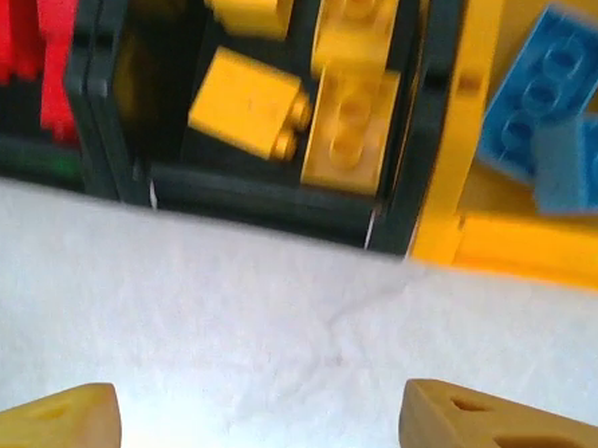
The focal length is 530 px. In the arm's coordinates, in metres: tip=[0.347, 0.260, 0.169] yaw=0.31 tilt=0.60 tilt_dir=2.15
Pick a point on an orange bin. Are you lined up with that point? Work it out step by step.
Orange bin: at (551, 243)
Spot straight below the gripper: (316, 325)
Gap right in the image ≈ 0.086 m
Gap up in the image ≈ 0.032 m
Image right, in the arm's axes = (cos(yaw), sin(yaw)) = (cos(0.31), sin(0.31)) = (0.952, 0.305)
Image up, in the arm's axes = (-sin(yaw), cos(yaw)) = (-0.305, 0.952)
Move = gap right · image right + gap up · image up = 0.086 · (0.952, 0.305) + 0.032 · (-0.305, 0.952) = (0.072, 0.057) m
Goal = tip + move = (0.347, 0.260) + (0.072, 0.057) = (0.419, 0.317) m
Distance to move = √(0.072² + 0.057²) = 0.092 m
Lined up (within 0.02 m)? 0.092 ≥ 0.02, so no
